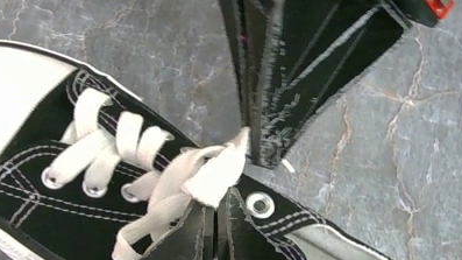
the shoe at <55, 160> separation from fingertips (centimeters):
7.6
